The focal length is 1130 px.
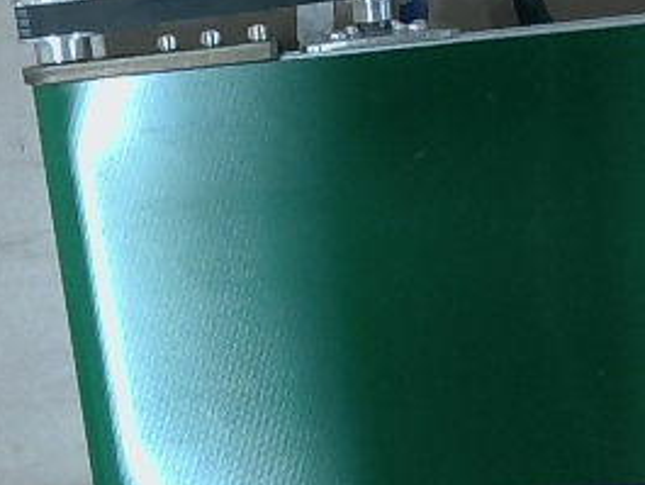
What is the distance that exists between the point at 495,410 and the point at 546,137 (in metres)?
0.09

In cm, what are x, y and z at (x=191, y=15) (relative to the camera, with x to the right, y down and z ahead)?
(-4.1, -7.1, 34.8)

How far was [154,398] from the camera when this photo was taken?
1.220 feet

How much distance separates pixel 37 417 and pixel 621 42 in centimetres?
26.4

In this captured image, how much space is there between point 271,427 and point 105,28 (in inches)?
5.51

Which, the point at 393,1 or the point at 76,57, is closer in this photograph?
the point at 76,57

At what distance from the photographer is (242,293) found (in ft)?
1.19

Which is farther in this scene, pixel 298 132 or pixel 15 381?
pixel 15 381

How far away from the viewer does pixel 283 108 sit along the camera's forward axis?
348mm

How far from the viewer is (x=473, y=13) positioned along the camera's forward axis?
1.346ft

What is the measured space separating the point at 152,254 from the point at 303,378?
64 mm

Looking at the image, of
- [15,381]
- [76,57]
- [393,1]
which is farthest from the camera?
[15,381]

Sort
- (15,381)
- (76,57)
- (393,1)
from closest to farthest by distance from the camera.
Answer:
(76,57) < (393,1) < (15,381)

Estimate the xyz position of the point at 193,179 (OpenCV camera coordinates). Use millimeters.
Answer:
(-41, -20, 354)

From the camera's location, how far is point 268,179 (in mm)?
354

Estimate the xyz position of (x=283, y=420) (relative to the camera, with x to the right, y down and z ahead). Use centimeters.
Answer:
(-1.3, 5.8, 37.4)

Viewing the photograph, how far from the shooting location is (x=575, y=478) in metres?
0.38

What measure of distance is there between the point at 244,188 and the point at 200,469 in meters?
0.10

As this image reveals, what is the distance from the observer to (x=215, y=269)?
0.36m

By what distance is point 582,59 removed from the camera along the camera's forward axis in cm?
34.6

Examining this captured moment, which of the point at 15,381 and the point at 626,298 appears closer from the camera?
the point at 626,298

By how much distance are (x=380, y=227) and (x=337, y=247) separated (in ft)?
0.05

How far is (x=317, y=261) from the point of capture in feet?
1.19
